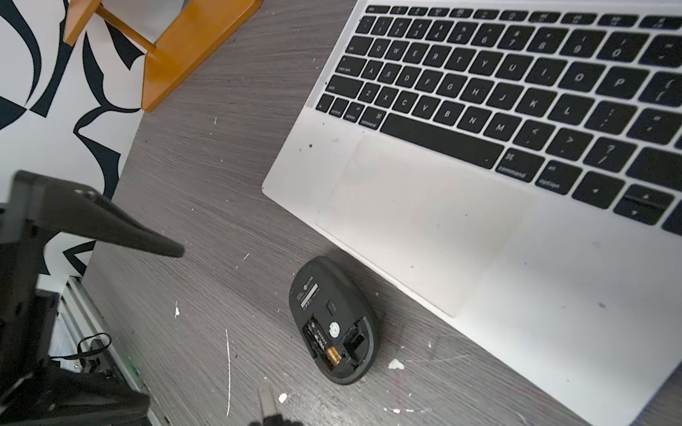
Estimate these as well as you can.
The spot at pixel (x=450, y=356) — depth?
8.9 in
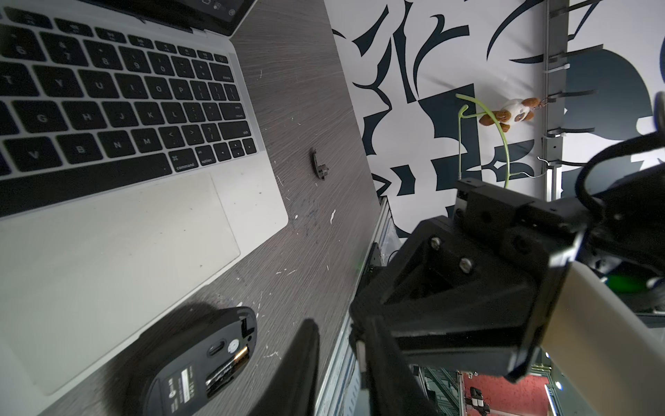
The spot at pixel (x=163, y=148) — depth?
7.3 in
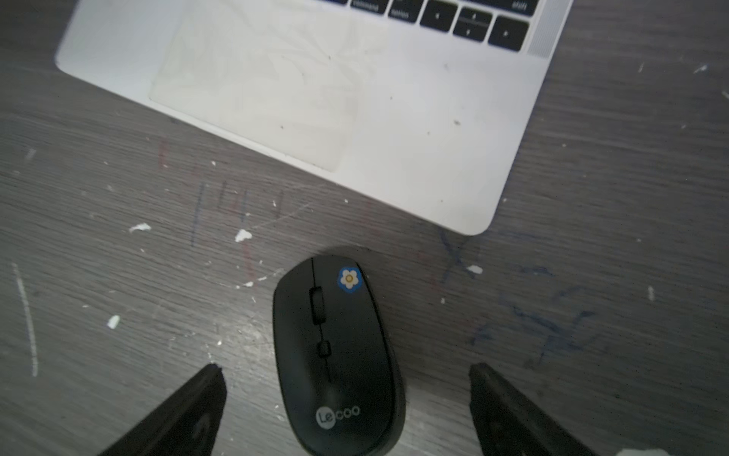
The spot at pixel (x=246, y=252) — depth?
6.2 in
